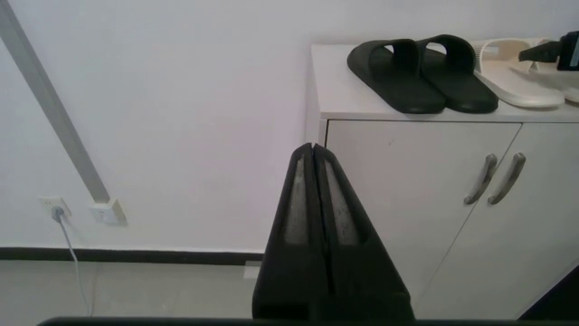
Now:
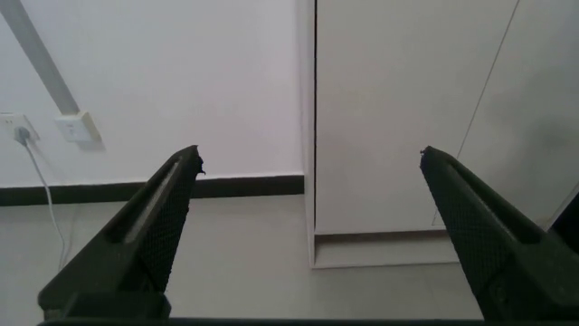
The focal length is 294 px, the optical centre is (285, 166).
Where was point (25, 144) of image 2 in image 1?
[60, 221]
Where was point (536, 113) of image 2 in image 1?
[477, 276]
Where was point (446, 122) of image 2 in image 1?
[410, 277]
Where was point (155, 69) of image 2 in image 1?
[179, 178]
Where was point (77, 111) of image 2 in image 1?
[108, 199]
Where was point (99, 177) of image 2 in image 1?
[119, 244]
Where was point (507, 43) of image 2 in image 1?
[456, 245]
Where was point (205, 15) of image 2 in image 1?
[227, 147]
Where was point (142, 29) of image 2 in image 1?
[172, 152]
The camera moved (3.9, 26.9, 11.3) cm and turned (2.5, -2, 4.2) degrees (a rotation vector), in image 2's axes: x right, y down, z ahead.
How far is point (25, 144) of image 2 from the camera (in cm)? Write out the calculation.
Match in image 1: (60, 221)
Lens distortion: small
With the camera's turn undone = (60, 221) rotated by (-2.5, 2, -4.2) degrees = (79, 249)
Disparity in y = 249 - 144 = 105 px
Pixels from centre = 249 - 166 = 83 px
Depth = (focal length × move down - pixels from centre × move ahead) / disparity = (294 × 26.9 - 83 × 11.3) / 105 = (7908.6 - 937.9) / 105 = 6970.7 / 105 = 66.4 cm
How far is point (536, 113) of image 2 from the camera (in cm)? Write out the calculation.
Match in image 1: (477, 276)
Lens distortion: too large to triangulate
Estimated depth ≈ 39.2 cm
